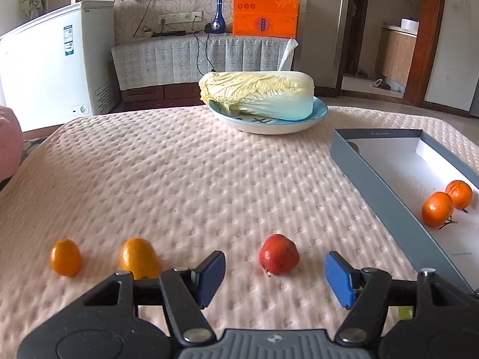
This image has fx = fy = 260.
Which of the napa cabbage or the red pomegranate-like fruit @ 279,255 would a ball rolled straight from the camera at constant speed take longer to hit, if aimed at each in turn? the napa cabbage
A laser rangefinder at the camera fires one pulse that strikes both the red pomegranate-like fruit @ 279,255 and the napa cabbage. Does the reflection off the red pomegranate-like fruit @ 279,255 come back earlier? yes
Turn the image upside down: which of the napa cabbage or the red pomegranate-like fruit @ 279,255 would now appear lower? the napa cabbage
